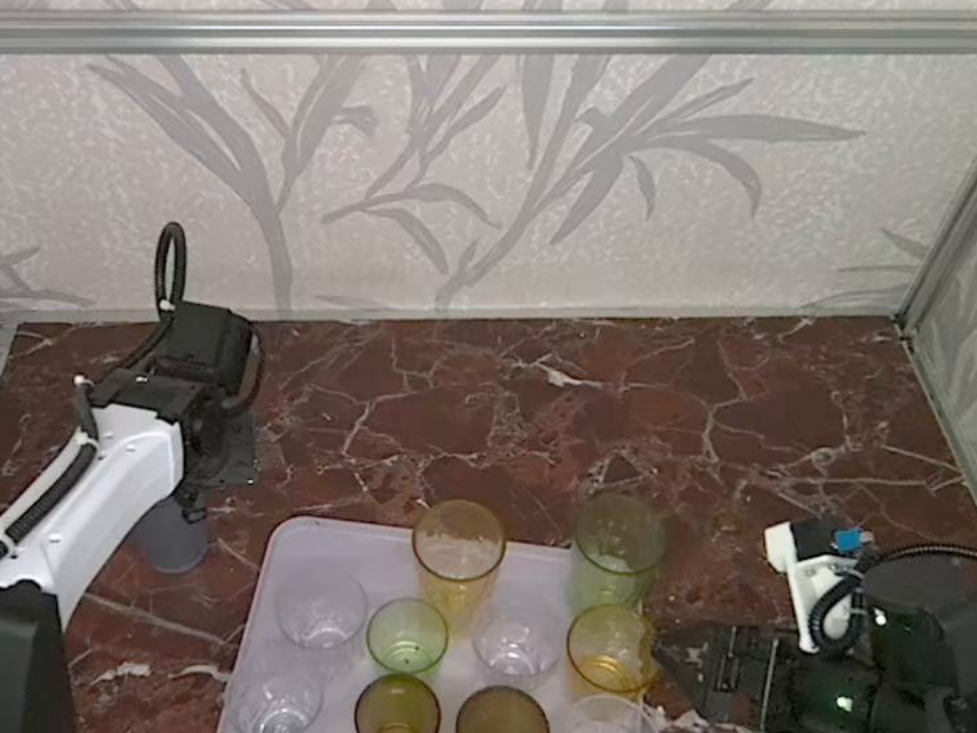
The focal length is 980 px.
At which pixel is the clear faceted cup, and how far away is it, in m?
(315, 623), 0.958 m
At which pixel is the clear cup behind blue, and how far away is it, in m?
(277, 716), 0.908 m
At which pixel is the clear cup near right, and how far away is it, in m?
(521, 647), 0.946 m
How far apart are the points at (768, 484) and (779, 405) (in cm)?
12.3
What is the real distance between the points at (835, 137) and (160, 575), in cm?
87.4
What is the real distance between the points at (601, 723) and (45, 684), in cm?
52.7
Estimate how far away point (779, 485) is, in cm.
108.4
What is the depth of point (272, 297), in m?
1.269
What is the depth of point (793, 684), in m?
0.646
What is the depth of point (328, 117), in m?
1.066
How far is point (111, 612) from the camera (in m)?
0.983
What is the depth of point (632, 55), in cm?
102.1
